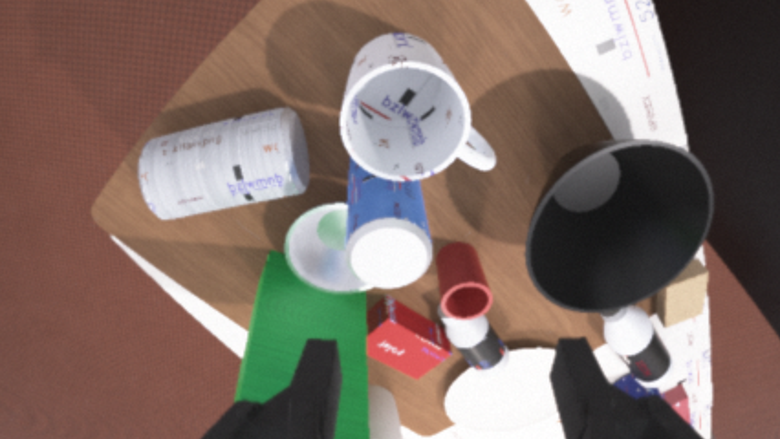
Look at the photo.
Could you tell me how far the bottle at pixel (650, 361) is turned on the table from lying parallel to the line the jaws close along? 50 deg
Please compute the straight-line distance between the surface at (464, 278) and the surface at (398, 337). 10.7 cm
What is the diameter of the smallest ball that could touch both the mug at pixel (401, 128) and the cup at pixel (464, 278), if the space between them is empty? 10.9 cm
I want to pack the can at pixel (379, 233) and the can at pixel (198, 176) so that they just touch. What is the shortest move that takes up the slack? 3.1 cm
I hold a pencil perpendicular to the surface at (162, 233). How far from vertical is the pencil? 0 deg
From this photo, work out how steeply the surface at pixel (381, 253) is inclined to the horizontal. 0 deg
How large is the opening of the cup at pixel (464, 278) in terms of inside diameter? 3.8 cm
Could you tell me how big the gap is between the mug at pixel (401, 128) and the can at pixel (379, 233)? 0.5 cm
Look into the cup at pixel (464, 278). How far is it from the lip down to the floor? 5.8 cm
